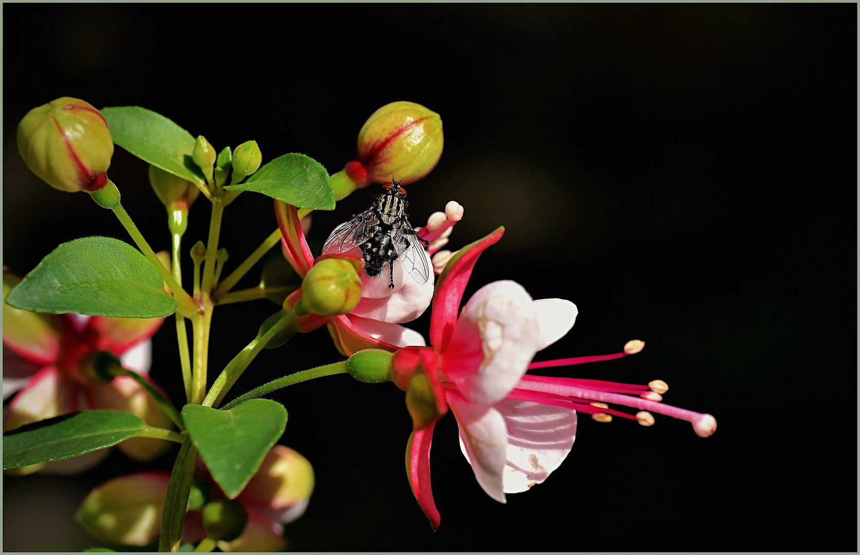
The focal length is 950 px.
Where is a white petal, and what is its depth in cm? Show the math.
Location: (492, 342)
Edge pixels: (470, 400), (515, 282)
Apparent span = √((515 − 470)² + (400 − 282)²) = 126 px
Actual span ≈ 1.4 cm
Distance from the camera = focal length × actual span ÷ apparent span = 950 × 1.4 ÷ 126 = 10.6 cm
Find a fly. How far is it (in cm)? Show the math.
Location: (383, 237)
Edge pixels: (355, 216), (429, 272)
Apparent span = √((429 − 355)² + (272 − 216)²) = 93 px
Actual span ≈ 1.2 cm
Distance from the camera = focal length × actual span ÷ apparent span = 950 × 1.2 ÷ 93 = 12.3 cm
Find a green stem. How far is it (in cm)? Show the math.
Location: (181, 319)
Edge pixels: (175, 233), (188, 400)
Apparent span = √((188 − 175)² + (400 − 233)²) = 168 px
Actual span ≈ 2.1 cm
Distance from the camera = focal length × actual span ÷ apparent span = 950 × 2.1 ÷ 168 = 11.9 cm
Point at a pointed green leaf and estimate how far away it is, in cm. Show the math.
Location: (94, 282)
Edge pixels: (18, 283), (163, 283)
Apparent span = 163 − 18 = 145 px
Actual span ≈ 1.6 cm
Distance from the camera = focal length × actual span ÷ apparent span = 950 × 1.6 ÷ 145 = 10.5 cm
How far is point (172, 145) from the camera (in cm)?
12.8
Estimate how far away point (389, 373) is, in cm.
11.1
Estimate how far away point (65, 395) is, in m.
0.137
